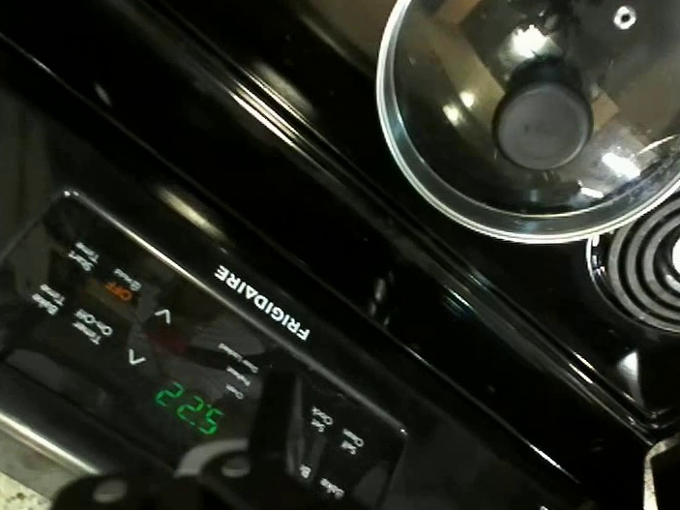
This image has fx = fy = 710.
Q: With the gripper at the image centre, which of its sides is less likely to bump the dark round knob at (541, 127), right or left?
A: left
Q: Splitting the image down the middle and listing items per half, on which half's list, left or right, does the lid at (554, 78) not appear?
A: left
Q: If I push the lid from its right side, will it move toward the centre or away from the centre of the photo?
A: toward the centre
